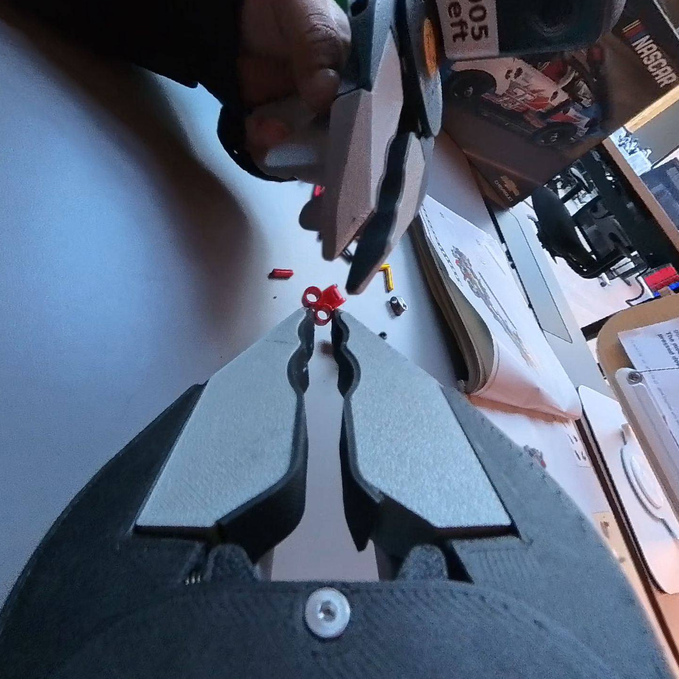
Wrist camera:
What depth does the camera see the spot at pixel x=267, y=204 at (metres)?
Roughly 0.273 metres.
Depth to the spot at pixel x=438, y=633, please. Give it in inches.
Its depth is about 1.9 inches.
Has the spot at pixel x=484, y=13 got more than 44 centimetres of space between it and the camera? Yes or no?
no
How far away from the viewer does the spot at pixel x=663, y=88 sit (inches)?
Roughly 21.2 inches.
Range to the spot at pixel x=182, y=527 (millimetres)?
It's 62 millimetres away.
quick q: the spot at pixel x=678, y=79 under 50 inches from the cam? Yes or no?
yes
